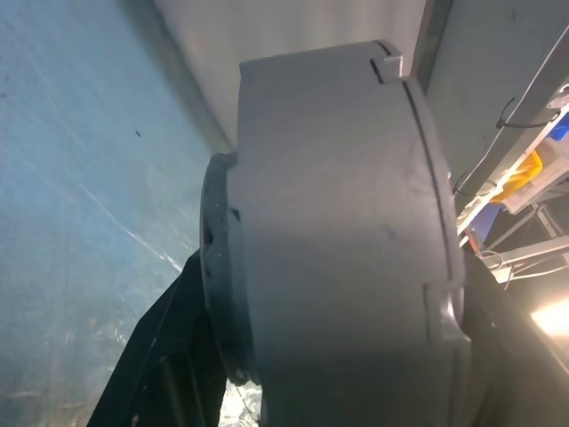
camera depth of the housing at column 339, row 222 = 2 inches
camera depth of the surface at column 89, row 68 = 10 inches
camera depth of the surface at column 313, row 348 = 2 inches
